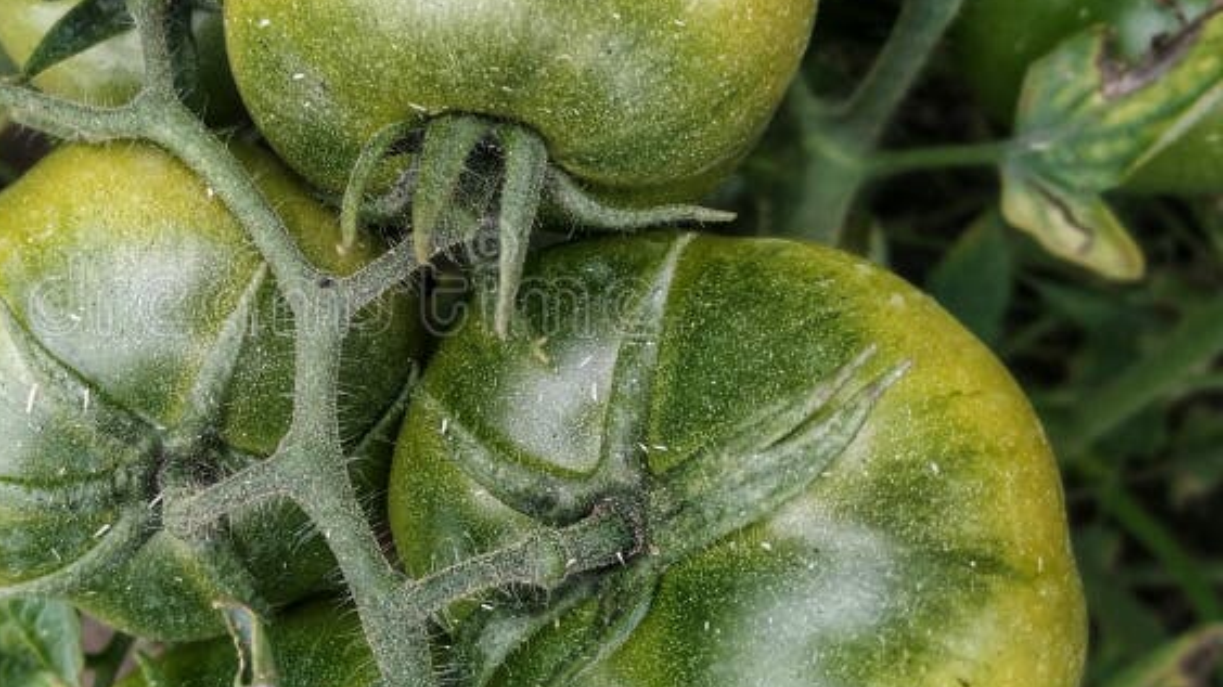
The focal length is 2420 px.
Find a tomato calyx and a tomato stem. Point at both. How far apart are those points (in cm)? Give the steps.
Tomato calyx: pixel (668, 499), depth ≈ 25.4 cm
Tomato stem: pixel (534, 560), depth ≈ 24.6 cm
Offset across the image ≈ 1.6 cm
Depth offset = 25.4 − 24.6 = 0.8 cm
Total distance = √(offset across the image² + depth offset²) = √(1.6² + 0.8²) = 1.8 cm
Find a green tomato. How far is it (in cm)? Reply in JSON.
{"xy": [781, 614], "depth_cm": 24.9}
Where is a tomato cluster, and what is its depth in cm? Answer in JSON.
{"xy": [614, 352], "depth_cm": 26.4}
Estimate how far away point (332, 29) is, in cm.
25.6
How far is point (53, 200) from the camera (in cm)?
27.2
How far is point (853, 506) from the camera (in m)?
0.249
